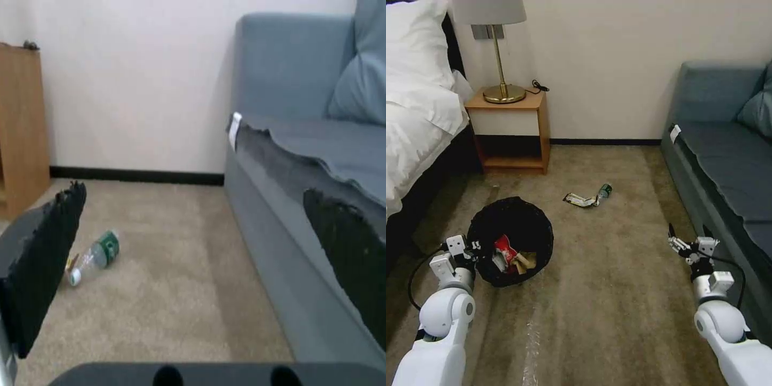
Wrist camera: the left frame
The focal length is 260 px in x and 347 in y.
Which one is more distant from the lens: the small green-labelled bottle located at (99, 254) or point (72, 340)?
[A] point (72, 340) [B] the small green-labelled bottle located at (99, 254)
B
From the camera's viewpoint, is point (191, 196) closer in than point (263, 316)?
[A] Yes [B] No
B
Say which is nearer to the lens: point (354, 85) or point (303, 331).
[A] point (354, 85) [B] point (303, 331)
B
Tell me how far into the scene point (148, 113) sits, measured from the camera.
[A] 68 centimeters [B] 121 centimeters
B
Estimate the true distance between the small green-labelled bottle located at (99, 254) and point (191, 196).
[A] 26 centimeters [B] 12 centimeters [C] 57 centimeters
C
